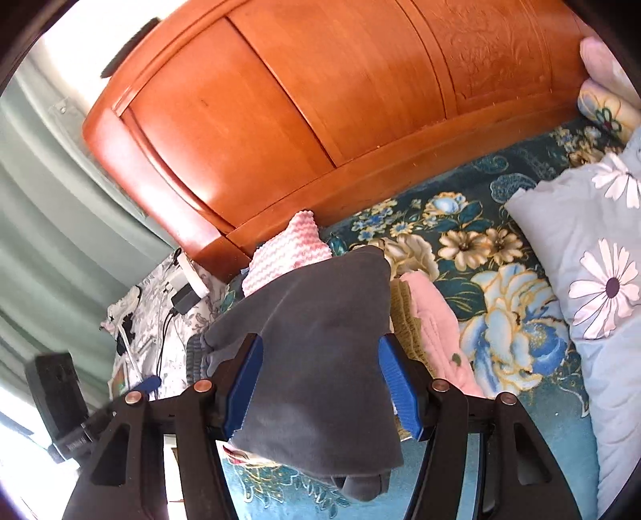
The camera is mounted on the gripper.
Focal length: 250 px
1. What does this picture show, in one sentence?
A black gripper with blue pads reaches over a bed with a floral cover, where a dark grey garment lies on top of other cloth items near a wooden headboard.
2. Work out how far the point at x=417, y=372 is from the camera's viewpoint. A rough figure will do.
Looking through the camera, the point at x=417, y=372 is about 3 in away.
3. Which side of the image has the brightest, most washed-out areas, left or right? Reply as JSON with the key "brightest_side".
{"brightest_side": "left"}
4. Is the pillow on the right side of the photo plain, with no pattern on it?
No, it has flowers on it.
